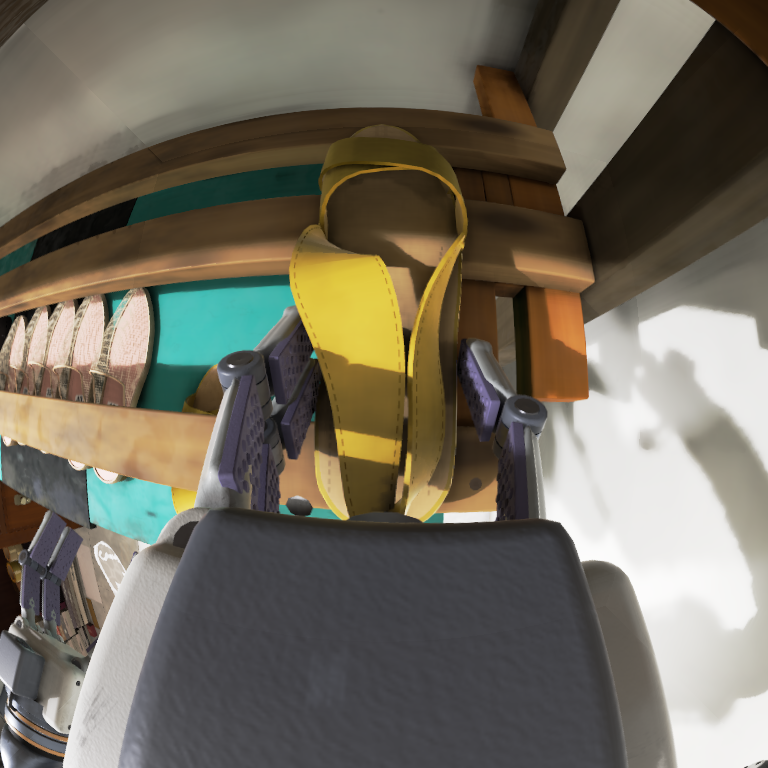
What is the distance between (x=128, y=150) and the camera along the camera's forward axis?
32.8 cm

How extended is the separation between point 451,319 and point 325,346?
0.215 feet

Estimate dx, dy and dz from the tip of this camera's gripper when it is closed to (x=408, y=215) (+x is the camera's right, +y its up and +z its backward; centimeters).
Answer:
(1.1, 8.6, -2.8)

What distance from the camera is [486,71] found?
0.232 meters

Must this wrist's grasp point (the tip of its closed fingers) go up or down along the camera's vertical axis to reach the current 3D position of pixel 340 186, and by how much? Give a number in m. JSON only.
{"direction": "up", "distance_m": 0.108}

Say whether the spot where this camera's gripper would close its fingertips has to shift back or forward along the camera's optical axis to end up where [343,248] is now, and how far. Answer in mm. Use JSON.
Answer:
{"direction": "forward", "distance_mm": 25}

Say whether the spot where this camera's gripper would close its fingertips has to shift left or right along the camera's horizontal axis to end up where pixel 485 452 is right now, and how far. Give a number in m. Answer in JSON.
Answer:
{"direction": "right", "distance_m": 0.051}

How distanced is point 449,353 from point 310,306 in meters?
0.065

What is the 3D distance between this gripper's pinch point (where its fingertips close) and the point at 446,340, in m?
0.031

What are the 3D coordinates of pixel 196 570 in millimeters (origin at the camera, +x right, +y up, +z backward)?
(-13, -13, -18)

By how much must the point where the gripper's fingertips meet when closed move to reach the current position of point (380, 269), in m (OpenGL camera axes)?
(-0.003, 0.036, 0.019)

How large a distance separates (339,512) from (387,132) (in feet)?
0.722

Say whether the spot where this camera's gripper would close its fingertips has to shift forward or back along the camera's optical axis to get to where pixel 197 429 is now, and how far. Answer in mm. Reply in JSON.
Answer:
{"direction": "forward", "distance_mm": 32}

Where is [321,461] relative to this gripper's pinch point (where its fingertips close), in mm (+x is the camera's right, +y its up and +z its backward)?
(-28, -38, -1)

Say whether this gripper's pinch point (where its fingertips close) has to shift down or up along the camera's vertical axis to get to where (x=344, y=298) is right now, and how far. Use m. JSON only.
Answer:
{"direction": "up", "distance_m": 0.024}

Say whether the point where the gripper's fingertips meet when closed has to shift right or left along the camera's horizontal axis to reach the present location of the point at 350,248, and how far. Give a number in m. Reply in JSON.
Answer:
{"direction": "left", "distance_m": 0.019}

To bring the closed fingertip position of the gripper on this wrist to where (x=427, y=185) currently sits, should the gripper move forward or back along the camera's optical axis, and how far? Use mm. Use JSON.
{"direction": "forward", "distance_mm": 31}

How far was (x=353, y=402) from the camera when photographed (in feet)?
0.356

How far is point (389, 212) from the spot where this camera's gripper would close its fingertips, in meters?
0.092

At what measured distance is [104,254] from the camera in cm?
18.2
